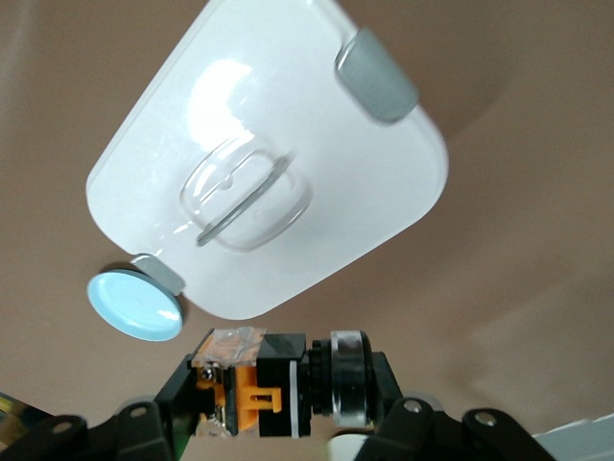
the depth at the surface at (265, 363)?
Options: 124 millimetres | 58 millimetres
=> 124 millimetres
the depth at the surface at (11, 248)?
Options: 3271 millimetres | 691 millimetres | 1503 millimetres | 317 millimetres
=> 691 millimetres
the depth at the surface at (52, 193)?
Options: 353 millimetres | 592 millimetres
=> 592 millimetres
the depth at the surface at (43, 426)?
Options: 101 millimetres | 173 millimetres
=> 101 millimetres
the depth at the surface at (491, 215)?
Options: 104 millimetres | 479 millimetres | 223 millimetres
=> 479 millimetres
